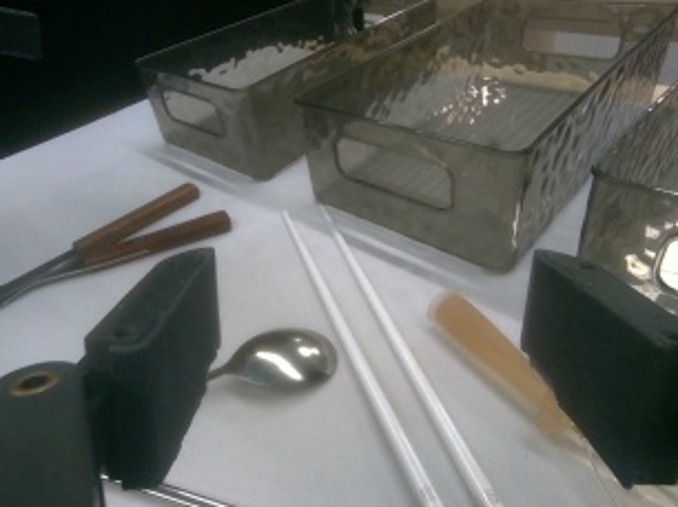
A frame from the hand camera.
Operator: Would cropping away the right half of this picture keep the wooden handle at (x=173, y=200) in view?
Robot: Yes.
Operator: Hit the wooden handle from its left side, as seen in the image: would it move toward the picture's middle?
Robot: Yes.
